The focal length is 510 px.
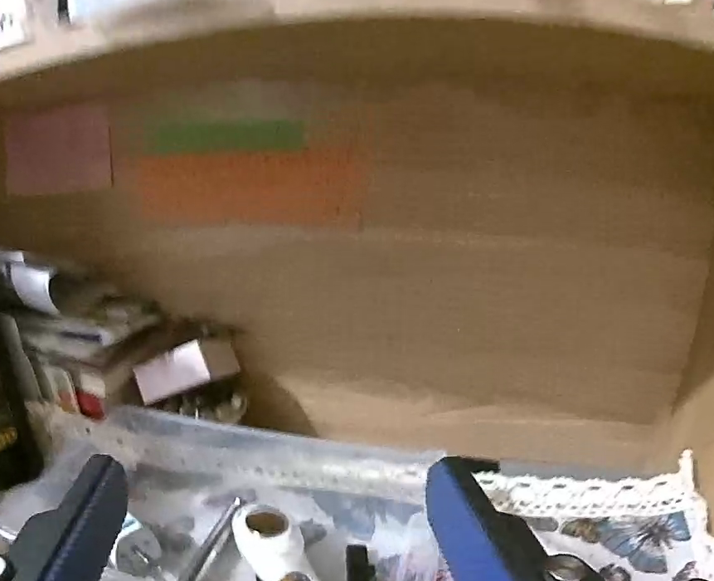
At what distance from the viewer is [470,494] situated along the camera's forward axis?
101mm

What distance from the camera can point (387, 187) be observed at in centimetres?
41.1

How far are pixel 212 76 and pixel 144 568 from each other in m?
0.374

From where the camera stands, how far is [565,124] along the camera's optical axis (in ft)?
1.211

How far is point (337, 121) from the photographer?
0.400 m

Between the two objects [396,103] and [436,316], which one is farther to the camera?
[436,316]

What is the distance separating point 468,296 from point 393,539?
20.5 cm

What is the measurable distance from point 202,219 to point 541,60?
314 millimetres

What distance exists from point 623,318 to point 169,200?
1.378ft

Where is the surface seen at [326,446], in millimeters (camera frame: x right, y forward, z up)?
(-20, 347, -108)

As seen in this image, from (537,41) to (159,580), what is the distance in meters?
0.391

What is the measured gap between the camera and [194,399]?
0.430 meters

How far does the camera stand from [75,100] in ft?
1.374

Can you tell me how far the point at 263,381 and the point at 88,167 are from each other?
276mm

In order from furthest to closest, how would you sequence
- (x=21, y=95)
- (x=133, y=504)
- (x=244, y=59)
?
(x=133, y=504) → (x=21, y=95) → (x=244, y=59)

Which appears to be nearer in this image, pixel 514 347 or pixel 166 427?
pixel 166 427

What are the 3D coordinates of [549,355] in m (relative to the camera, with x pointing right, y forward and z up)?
(0.172, 0.430, -0.054)

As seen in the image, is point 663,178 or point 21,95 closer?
point 21,95

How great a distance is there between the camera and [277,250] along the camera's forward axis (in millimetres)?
443

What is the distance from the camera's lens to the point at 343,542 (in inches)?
13.52

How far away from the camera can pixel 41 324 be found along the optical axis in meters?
0.389

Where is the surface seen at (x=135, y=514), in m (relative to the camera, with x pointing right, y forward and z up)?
(-0.172, 0.350, -0.177)

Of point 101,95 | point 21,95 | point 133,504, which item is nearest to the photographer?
point 21,95
